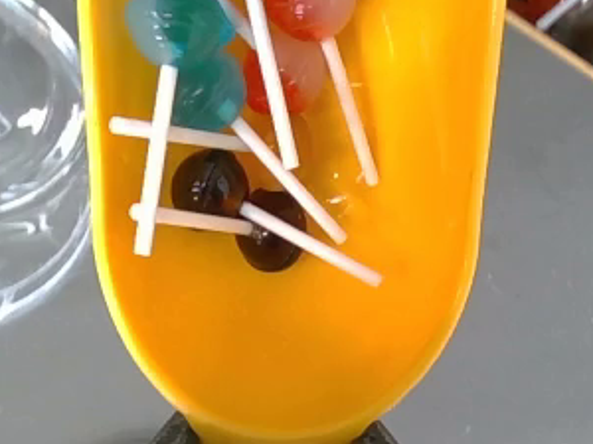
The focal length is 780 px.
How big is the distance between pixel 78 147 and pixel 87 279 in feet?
0.145

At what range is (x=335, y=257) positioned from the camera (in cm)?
12.4

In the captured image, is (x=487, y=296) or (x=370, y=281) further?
(x=487, y=296)

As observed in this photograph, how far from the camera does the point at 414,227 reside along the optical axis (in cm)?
11.9

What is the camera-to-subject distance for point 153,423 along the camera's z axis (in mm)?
277

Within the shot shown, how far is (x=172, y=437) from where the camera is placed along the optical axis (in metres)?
0.119

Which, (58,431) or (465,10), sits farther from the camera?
(58,431)

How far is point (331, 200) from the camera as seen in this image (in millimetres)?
130

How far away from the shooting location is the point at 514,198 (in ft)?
0.883

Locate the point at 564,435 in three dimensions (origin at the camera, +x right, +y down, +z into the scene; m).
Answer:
(0.117, 0.093, 0.328)

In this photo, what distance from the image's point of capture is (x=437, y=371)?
0.972ft

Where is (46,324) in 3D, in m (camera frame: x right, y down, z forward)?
(-0.082, 0.034, 0.251)

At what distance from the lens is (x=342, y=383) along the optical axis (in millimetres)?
116

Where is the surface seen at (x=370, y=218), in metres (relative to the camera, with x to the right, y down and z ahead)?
(0.012, 0.000, 0.125)

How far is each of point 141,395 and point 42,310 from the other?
1.89 inches

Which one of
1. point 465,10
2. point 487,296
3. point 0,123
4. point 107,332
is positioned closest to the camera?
point 465,10

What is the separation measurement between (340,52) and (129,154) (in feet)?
0.124

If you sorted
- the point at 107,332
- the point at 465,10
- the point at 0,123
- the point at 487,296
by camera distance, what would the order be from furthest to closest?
the point at 487,296, the point at 107,332, the point at 0,123, the point at 465,10

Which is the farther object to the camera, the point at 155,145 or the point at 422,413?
the point at 422,413

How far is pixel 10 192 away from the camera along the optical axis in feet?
0.751

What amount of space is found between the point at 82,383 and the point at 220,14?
181 millimetres

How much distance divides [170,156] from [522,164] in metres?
0.168

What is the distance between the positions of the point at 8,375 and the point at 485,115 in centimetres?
20.2
